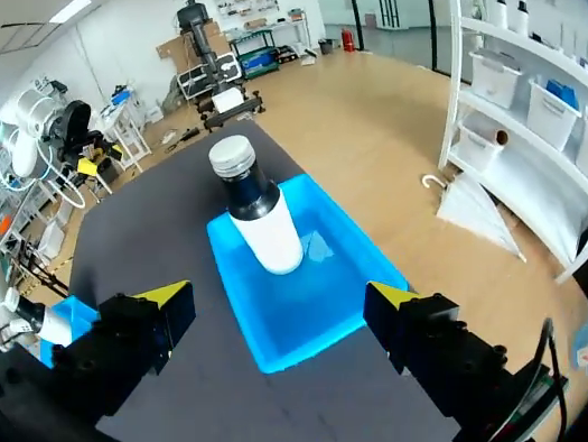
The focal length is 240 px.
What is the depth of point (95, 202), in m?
2.12
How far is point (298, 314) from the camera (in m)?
0.28
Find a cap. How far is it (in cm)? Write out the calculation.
Location: (231, 156)
Endpoints: (212, 166), (251, 146)
Span in the image = √((251 − 212)² + (166 − 146)²) = 44 px
Actual span ≈ 3.9 cm
Depth = focal length × actual span ÷ span in the image = 240 × 3.9 ÷ 44 = 21.3 cm
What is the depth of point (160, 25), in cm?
260.7
